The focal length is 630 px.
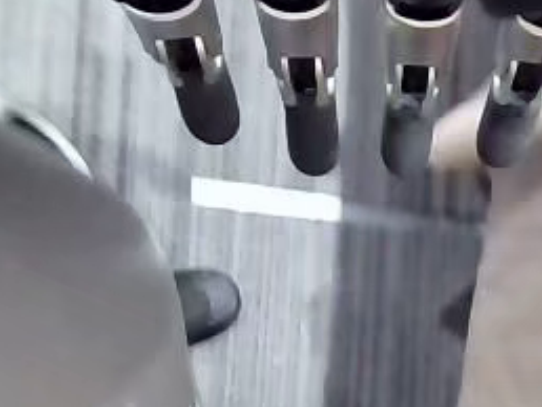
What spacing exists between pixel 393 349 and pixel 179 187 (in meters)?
0.258

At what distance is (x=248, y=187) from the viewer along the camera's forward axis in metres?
0.638

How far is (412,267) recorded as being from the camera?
641mm

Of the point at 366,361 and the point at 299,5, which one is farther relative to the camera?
the point at 366,361

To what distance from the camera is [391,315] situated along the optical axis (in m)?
0.633

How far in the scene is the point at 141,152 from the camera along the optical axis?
2.059 ft

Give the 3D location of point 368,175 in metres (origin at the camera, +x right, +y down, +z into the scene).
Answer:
(0.099, -0.029, 0.651)

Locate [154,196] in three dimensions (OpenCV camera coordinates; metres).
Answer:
(-0.100, -0.005, 0.626)

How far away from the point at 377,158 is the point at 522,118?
505mm

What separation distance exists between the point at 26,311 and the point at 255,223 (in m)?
0.454

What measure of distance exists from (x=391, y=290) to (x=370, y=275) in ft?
0.087

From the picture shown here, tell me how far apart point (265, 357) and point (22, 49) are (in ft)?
1.105

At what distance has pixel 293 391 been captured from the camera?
619 mm

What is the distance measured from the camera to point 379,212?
0.644 m

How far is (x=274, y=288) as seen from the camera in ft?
2.064

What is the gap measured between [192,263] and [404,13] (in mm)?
504

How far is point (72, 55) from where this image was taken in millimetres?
627

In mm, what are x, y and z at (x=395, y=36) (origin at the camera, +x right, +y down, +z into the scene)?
(29, -39, 151)

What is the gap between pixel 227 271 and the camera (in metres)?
0.626
